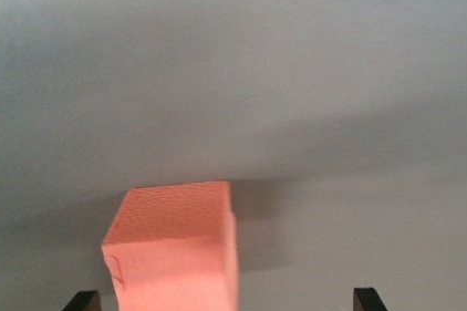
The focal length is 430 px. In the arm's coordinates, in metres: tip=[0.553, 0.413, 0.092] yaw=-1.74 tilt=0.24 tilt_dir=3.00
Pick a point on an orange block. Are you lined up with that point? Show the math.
Orange block: at (168, 247)
Going straight down, the gripper lands at: (233, 209)
Offset right in the picture ≈ -0.028 m
Offset up in the picture ≈ -0.001 m
Picture right, in the arm's axes = (cos(yaw), sin(yaw)) = (cos(-1.74), sin(-1.74)) = (-0.168, -0.986)
Picture up, in the arm's axes = (-sin(yaw), cos(yaw)) = (0.986, -0.168)
Move = offset right * picture right + offset up * picture up = -0.028 * (-0.168, -0.986) + (-0.001) * (0.986, -0.168) = (0.004, 0.028) m
Goal = tip + move = (0.553, 0.413) + (0.004, 0.028) = (0.557, 0.441) m
Distance to move = sqrt(0.004^2 + 0.028^2) = 0.028 m
Lined up (within 0.02 m)? 0.028 >= 0.02, so no
